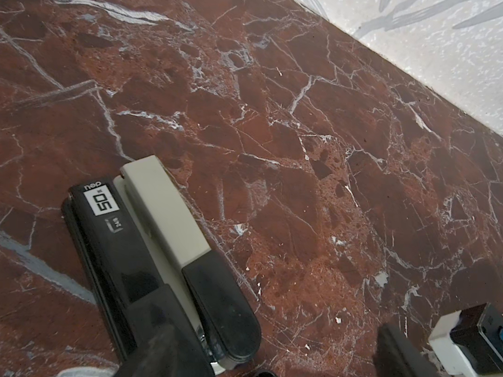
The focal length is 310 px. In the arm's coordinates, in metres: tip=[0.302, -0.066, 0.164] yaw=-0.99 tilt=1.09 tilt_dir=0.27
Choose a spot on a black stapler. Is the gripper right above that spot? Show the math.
Black stapler: pixel (161, 280)
Spot straight below the gripper: (155, 358)
Gap right in the picture: about -0.013 m
Gap up in the picture: about 0.036 m
Picture right, in the arm's axes = (cos(yaw), sin(yaw)) = (cos(-0.99), sin(-0.99)) = (0.549, -0.836)
Picture up, in the arm's axes = (-sin(yaw), cos(yaw)) = (0.836, 0.549)
Move = gap right * picture right + gap up * picture up = -0.013 * (0.549, -0.836) + 0.036 * (0.836, 0.549) = (0.023, 0.031) m
New position = tip + move = (0.302, -0.066) + (0.023, 0.031) = (0.325, -0.035) m
Distance to move = sqrt(0.023^2 + 0.031^2) = 0.039 m
Lined up (within 0.02 m)? 0.039 >= 0.02, so no
